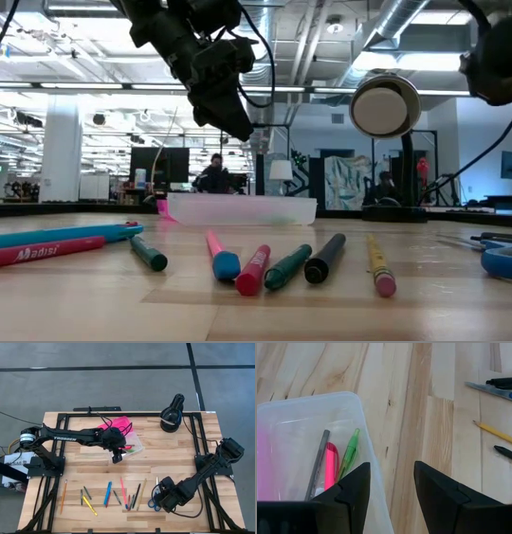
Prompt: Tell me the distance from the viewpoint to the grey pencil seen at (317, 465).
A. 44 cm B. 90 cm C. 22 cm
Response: C. 22 cm

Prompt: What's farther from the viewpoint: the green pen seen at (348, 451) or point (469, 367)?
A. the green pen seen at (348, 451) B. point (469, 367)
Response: B. point (469, 367)

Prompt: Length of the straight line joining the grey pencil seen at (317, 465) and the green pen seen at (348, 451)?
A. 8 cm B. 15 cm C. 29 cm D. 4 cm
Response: D. 4 cm

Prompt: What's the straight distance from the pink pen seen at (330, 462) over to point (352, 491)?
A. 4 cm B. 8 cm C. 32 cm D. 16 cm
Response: D. 16 cm

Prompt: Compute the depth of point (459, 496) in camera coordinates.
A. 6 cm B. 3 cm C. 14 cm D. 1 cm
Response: A. 6 cm

